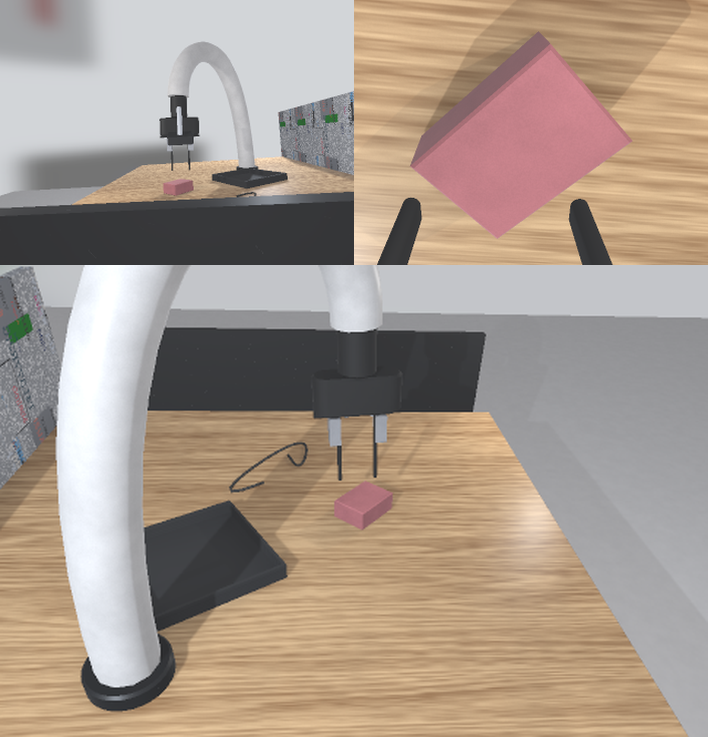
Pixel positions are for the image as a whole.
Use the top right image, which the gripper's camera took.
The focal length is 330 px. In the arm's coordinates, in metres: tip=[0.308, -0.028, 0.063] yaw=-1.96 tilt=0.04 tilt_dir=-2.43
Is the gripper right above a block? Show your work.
Block: at (518, 138)
Where the gripper would land: (492, 156)
Offset right in the picture ≈ 0.011 m
Offset up in the picture ≈ 0.009 m
Picture right, in the arm's axes = (cos(yaw), sin(yaw)) = (cos(-1.96), sin(-1.96)) = (-0.379, -0.925)
Picture up, in the arm's axes = (-sin(yaw), cos(yaw)) = (0.925, -0.379)
Move = offset right × picture right + offset up × picture up = 0.011 × (-0.379, -0.925) + 0.009 × (0.925, -0.379) = (0.004, -0.014) m
Goal = tip + move = (0.308, -0.028) + (0.004, -0.014) = (0.312, -0.042) m
Length of the move = √(0.004² + (-0.014)²) = 0.015 m
Lined up (within 0.02 m)? 0.015 < 0.02, so yes
